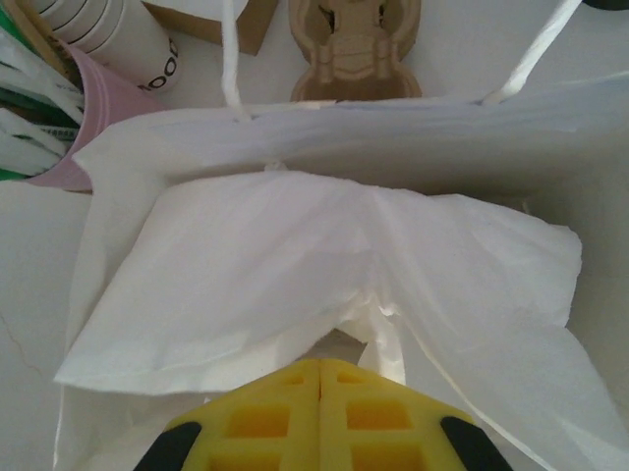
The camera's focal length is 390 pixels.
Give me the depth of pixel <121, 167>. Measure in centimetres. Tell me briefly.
13.4 cm or so.
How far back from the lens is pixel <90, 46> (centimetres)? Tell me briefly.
Roughly 30.4 cm from the viewpoint.
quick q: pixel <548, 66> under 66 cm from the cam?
Yes
